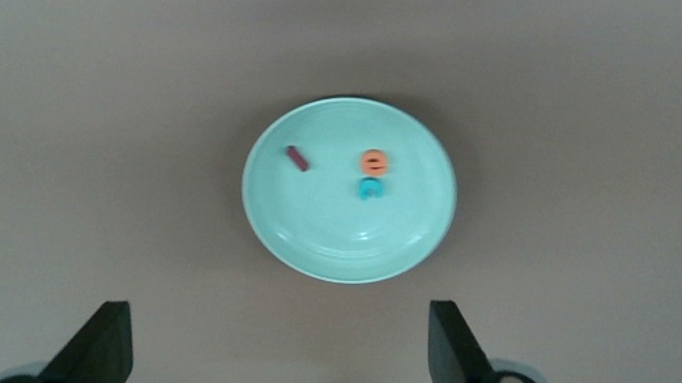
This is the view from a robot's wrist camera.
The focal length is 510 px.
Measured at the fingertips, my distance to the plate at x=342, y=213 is 13.5 in.
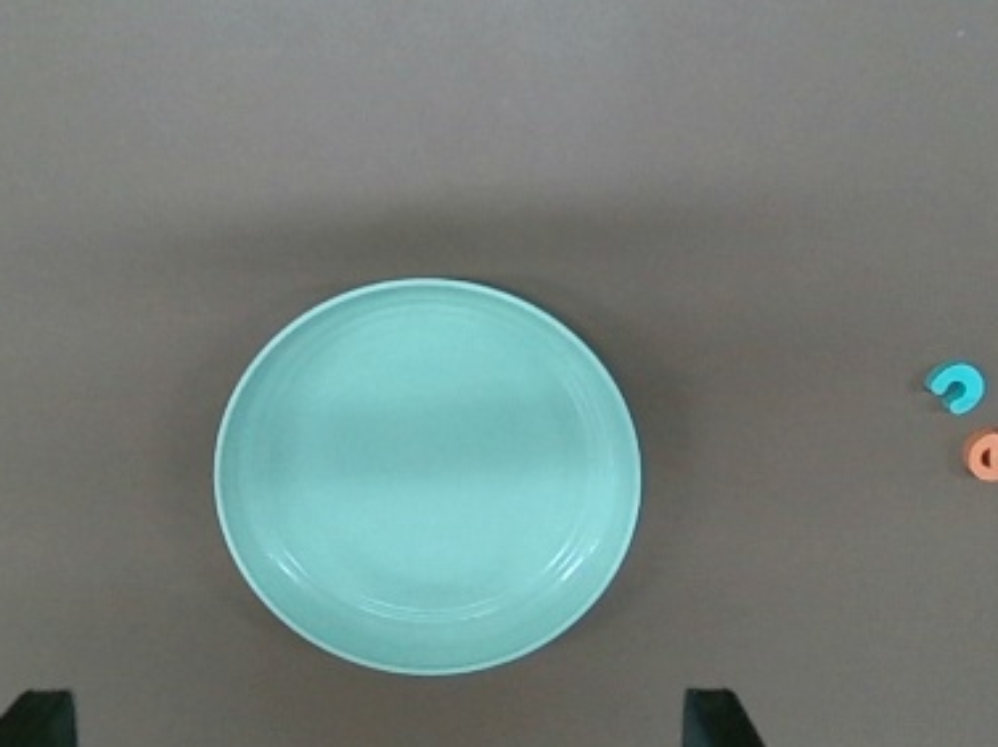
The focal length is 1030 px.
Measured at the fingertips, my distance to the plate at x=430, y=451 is 12.9 in.
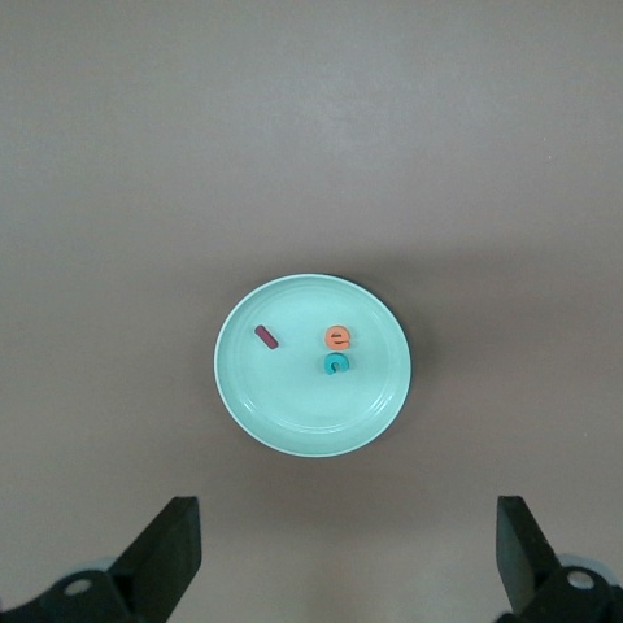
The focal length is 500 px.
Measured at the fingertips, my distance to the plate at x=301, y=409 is 15.1 in.
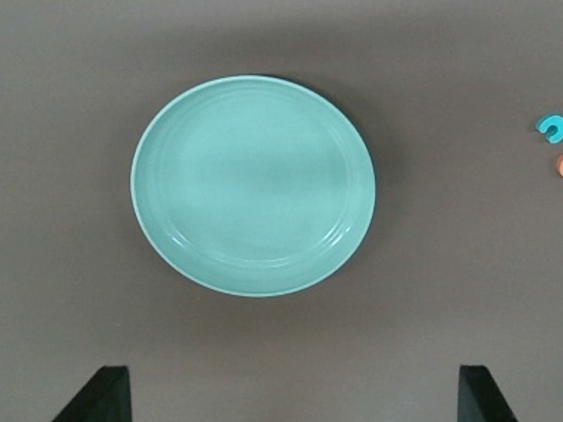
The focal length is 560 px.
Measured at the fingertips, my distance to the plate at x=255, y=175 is 12.5 in.
